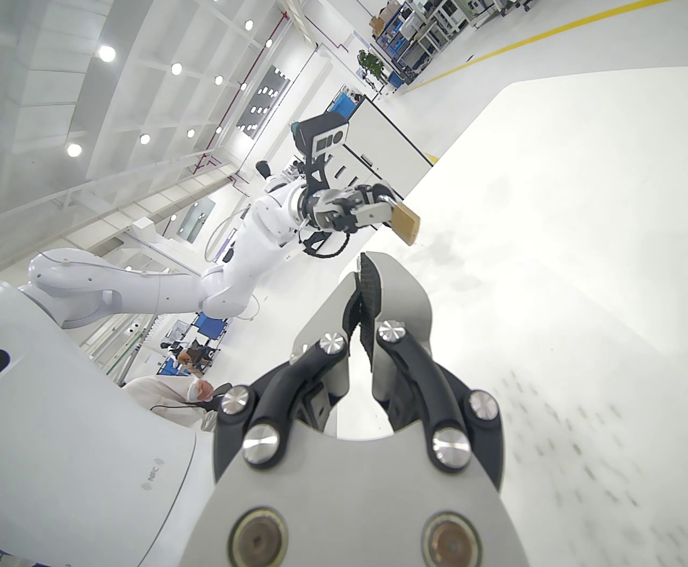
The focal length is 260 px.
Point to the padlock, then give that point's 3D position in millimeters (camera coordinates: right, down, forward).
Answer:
[407, 222], at (70, -51, 287)

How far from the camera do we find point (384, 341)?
0.284 ft

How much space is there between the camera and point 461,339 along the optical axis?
27.2 centimetres

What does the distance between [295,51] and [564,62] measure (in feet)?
18.293

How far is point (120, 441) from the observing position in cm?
31.2

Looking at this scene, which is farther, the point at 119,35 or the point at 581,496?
the point at 119,35

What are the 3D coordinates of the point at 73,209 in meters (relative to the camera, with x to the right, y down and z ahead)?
(-4.039, -0.864, 3.495)

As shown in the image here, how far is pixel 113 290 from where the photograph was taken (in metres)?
0.485

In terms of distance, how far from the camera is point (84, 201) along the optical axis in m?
3.614

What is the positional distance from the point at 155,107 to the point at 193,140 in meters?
1.385

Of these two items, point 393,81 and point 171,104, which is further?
point 393,81

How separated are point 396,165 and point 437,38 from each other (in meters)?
4.701

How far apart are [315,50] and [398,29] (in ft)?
5.808

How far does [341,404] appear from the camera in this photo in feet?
1.235

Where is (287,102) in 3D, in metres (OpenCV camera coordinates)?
(-1.250, -3.598, 5.479)

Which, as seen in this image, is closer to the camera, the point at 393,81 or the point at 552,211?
the point at 552,211

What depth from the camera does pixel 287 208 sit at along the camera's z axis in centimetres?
41.1

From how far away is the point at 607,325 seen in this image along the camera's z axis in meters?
0.173
